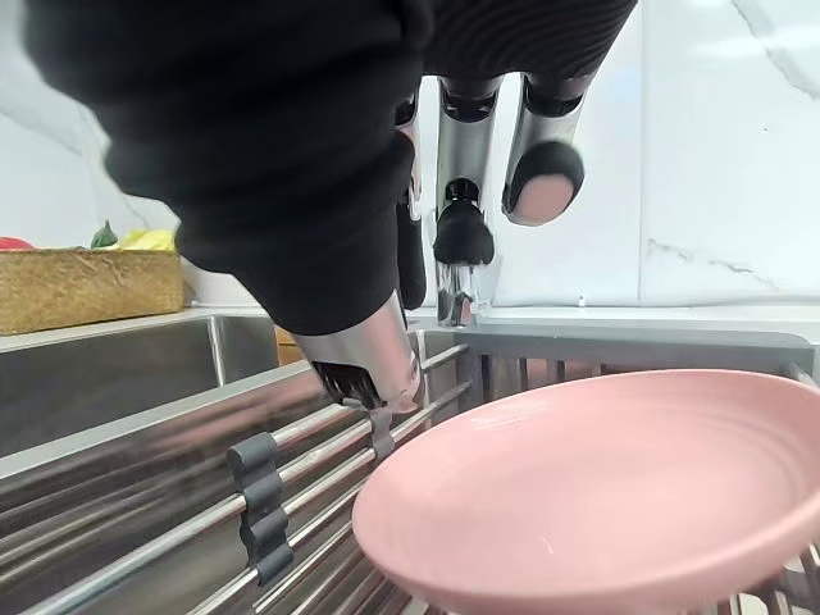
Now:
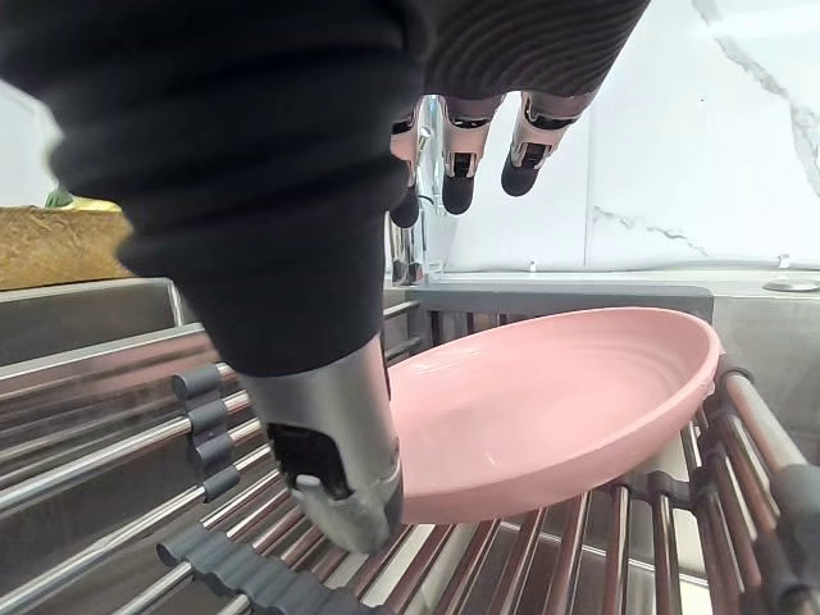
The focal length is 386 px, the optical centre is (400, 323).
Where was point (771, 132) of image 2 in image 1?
out of view
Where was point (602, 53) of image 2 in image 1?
on the gripper
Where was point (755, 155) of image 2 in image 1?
out of view
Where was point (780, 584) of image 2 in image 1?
out of view
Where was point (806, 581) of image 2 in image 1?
out of view
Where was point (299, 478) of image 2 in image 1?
on the gripper
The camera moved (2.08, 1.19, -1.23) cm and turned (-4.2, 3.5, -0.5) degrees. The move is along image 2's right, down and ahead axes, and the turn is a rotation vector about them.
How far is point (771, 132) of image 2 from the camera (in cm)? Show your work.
Same point in image 1: out of view, so can't triangulate
Depth ≈ 33.4 cm
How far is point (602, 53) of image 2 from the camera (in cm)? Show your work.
Same point in image 1: it moves with the camera, so can't triangulate
Depth ≈ 5.7 cm
